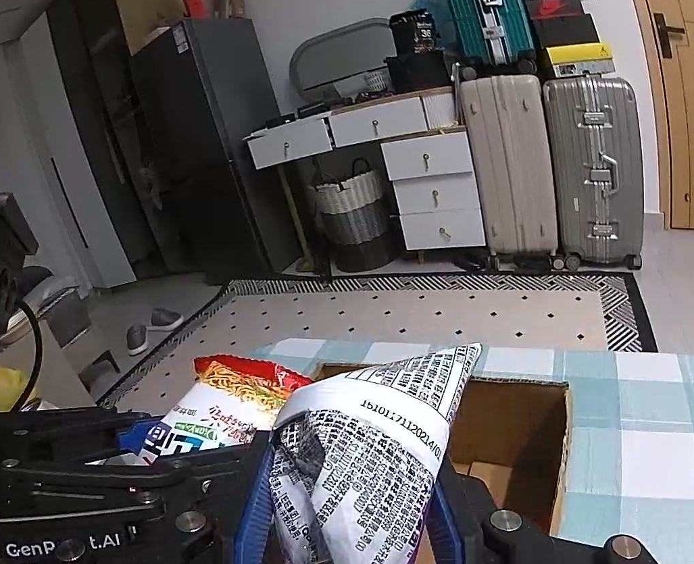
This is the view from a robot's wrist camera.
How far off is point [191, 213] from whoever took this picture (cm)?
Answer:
248.2 centimetres.
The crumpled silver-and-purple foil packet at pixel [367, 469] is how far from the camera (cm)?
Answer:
9.1 centimetres.
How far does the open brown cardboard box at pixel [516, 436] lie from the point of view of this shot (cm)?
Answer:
30.2 centimetres.
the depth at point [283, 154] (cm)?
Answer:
204.3 centimetres.
